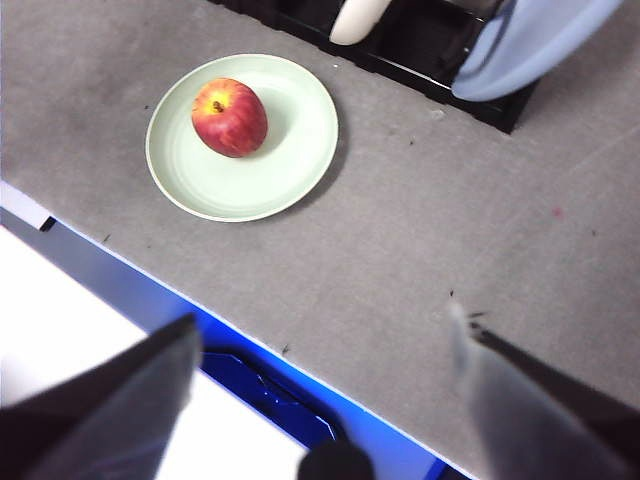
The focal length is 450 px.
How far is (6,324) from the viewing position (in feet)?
1.436

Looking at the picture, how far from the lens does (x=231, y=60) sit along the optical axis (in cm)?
50.2

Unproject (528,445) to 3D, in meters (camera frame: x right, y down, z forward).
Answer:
(0.041, 0.043, 0.093)

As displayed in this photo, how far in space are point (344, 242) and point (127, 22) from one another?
0.392 m

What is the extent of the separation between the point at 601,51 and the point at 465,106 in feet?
0.565

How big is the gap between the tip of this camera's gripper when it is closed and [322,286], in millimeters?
300

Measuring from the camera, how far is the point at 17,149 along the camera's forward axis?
0.504m

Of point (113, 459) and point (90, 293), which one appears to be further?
point (90, 293)

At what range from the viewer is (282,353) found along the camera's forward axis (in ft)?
1.358

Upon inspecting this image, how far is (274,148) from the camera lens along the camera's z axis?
0.486 m

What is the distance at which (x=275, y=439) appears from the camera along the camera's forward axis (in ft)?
1.331

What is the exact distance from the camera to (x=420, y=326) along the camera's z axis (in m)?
0.415

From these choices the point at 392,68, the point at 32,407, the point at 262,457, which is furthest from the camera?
the point at 392,68

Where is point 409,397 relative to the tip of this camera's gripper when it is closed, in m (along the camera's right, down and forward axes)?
(0.071, 0.113, 0.261)

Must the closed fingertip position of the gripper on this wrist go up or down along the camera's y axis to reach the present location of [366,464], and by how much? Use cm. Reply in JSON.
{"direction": "down", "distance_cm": 10.7}

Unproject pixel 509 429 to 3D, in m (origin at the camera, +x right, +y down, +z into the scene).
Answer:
(0.040, 0.042, 0.100)

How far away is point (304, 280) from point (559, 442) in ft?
1.178

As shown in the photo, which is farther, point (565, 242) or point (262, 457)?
point (565, 242)

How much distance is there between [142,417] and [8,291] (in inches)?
17.66

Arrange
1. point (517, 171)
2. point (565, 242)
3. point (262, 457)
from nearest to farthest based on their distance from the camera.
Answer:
point (262, 457) → point (565, 242) → point (517, 171)

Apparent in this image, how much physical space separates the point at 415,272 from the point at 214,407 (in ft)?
0.740

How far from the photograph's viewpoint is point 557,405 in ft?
0.276

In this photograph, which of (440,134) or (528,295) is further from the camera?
(440,134)

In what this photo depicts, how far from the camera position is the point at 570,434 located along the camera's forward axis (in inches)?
3.16

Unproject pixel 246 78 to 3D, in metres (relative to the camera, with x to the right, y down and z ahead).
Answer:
(-0.092, -0.180, 0.509)

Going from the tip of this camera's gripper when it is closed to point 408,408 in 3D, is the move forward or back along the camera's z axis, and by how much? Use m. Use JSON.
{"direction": "forward", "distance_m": 0.258}

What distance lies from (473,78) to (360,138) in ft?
0.426
